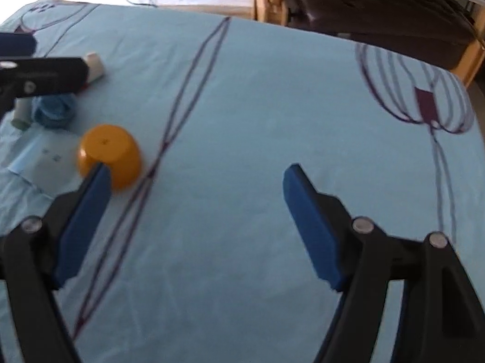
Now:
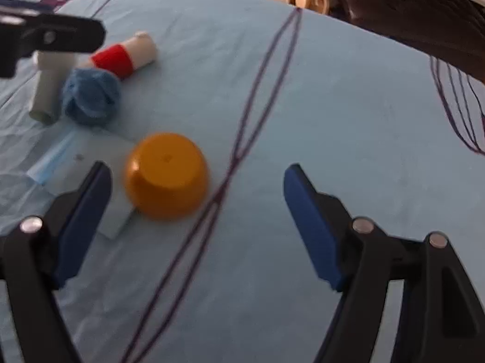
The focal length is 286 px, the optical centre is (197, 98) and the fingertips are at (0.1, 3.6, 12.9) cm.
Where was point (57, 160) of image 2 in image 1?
[29, 155]
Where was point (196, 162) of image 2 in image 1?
[127, 143]
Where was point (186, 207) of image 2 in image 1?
[125, 182]
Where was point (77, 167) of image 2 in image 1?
[44, 158]
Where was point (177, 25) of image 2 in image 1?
[122, 44]
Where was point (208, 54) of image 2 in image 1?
[146, 64]
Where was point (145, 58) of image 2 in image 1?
[96, 73]
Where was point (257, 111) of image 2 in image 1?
[184, 105]
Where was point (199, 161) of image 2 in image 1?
[129, 143]
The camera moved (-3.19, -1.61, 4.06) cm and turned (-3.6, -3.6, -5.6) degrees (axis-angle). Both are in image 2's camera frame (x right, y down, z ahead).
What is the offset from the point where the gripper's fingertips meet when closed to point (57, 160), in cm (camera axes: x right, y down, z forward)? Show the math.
Same point in image 1: (29, 155)
Lens distortion: noticeable, but triangulation still works here
With the camera's turn undone = (29, 155) rotated by (3.6, 3.6, 5.6) degrees = (50, 120)
Shift in y = 120 - 160 = -40 px
Pixels from centre = 120 - 98 = 22 px
Depth = (focal length * move down - pixels from centre * move ahead) / shift = (286 * (-1.61) - 22 * 4.06) / (-40) = (-460.46 - 89.32) / (-40) = -549.78 / (-40) = 13.7 cm
Right of the camera ~ -7.5 cm
Down from the camera ~ 3.3 cm
From the fingertips = (right, down, depth) - fingertips = (-7.5, 3.3, 13.7) - (0.1, 3.6, 12.9) = (-7.6, -0.3, 0.8) cm
Would closing now pinch that exact spot? no
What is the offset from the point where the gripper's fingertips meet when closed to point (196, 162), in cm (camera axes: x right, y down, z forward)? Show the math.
Same point in image 1: (127, 143)
Lens distortion: small
With the camera's turn undone = (127, 143) rotated by (3.6, 3.6, 5.6) degrees = (143, 118)
Shift in x = 143 - 196 = -53 px
Pixels from centre = 143 - 197 = -54 px
Depth = (focal length * move right - pixels from centre * move ahead) / shift = (286 * (-3.19) - (-54) * 4.06) / (-53) = (-912.34 - (-219.24)) / (-53) = -693.1 / (-53) = 13.1 cm
Right of the camera = (x - centre x) * depth / focal length = (196 - 197) * 13.1 / 286 = 0.0 cm
Down from the camera = (y - centre y) * depth / focal length = (162 - 98) * 13.1 / 286 = 2.9 cm
From the fingertips = (right, down, depth) - fingertips = (0.0, 2.9, 13.1) - (0.1, 3.6, 12.9) = (-0.1, -0.7, 0.2) cm
Would closing now pinch that exact spot? yes
